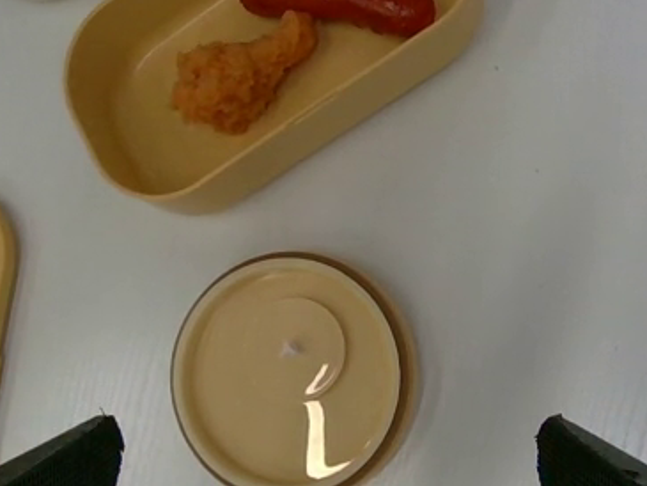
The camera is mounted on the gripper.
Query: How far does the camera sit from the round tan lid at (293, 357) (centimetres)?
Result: 31 centimeters
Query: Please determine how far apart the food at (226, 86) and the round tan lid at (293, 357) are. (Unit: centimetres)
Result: 12 centimeters
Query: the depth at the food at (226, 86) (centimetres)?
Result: 30 centimeters
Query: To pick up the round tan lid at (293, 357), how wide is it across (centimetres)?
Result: 11 centimeters
